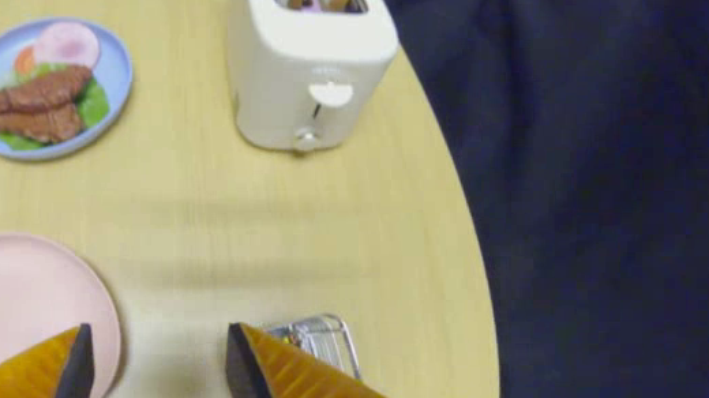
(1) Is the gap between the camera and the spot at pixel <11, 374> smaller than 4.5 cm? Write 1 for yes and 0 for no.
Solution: 0
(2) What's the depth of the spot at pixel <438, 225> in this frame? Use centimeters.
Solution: around 48.8 cm
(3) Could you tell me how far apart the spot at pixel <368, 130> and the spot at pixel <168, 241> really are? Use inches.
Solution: around 10.6 in
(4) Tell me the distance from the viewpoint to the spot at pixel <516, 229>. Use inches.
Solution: around 37.2 in
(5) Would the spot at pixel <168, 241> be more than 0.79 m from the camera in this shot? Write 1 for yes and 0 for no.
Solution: 0
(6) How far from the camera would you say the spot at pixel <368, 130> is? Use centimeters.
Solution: around 51.1 cm
